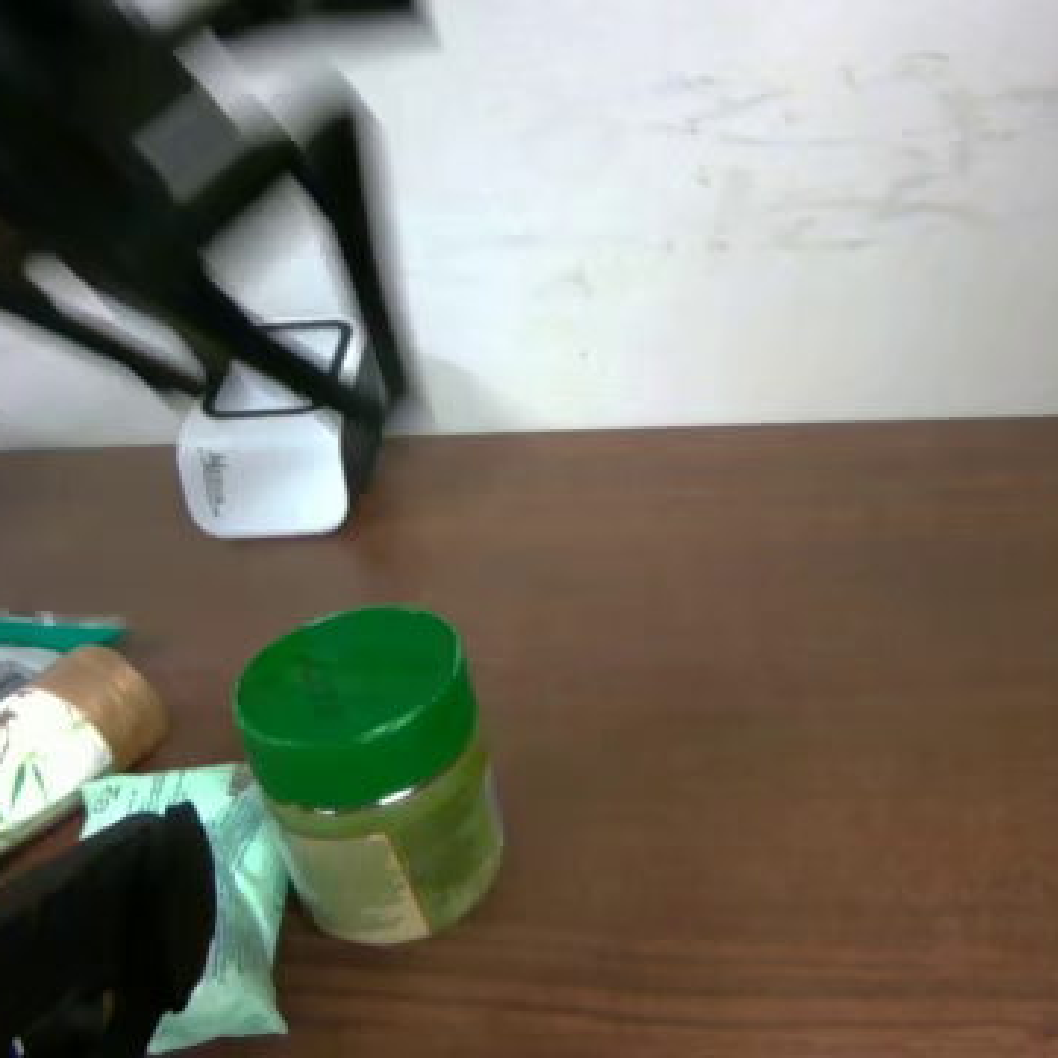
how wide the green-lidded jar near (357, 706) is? roughly 61 millimeters
